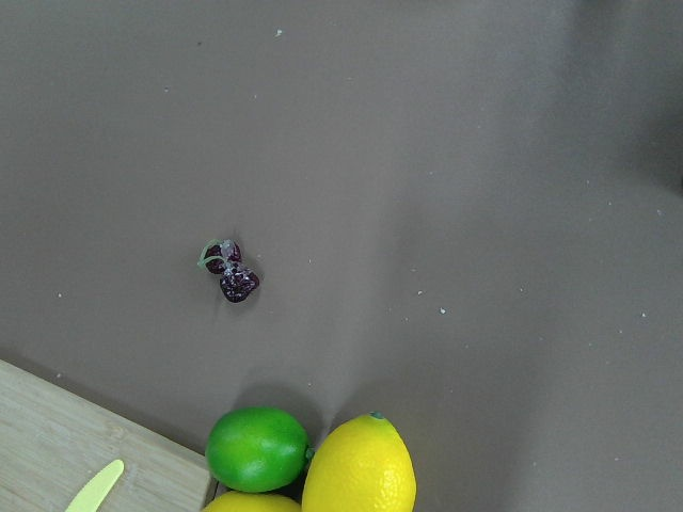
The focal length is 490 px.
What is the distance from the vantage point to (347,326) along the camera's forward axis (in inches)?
13.78

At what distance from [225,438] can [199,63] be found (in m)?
0.294

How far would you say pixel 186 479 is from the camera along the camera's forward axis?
0.359 meters

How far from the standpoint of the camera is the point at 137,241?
1.336 feet

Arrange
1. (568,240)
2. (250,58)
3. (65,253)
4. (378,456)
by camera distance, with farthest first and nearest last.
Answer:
1. (65,253)
2. (250,58)
3. (568,240)
4. (378,456)

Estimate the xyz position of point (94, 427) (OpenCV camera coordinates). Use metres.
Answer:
(-0.195, 0.136, 0.386)

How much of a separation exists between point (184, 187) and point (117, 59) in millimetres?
139

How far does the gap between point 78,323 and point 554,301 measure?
0.373 metres

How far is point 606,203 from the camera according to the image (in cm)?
31.0

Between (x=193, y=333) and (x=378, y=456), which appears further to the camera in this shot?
(x=193, y=333)

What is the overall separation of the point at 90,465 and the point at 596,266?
0.395 m

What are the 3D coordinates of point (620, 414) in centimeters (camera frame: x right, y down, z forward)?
(16.7, 9.7, 29.7)

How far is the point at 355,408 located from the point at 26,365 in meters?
0.297

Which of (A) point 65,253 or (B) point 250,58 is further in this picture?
(A) point 65,253

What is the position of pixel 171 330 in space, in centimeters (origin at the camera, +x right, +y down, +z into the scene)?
(-13.6, 6.0, 39.0)

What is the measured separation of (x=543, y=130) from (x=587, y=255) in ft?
0.283

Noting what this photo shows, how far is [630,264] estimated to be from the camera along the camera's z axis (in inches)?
11.92

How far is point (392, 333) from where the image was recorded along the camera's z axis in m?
0.340

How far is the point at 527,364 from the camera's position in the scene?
0.314m

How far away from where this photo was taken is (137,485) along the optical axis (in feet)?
1.212

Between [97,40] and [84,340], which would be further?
[97,40]

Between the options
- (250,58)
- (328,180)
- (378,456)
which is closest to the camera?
(378,456)

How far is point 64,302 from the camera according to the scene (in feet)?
1.387
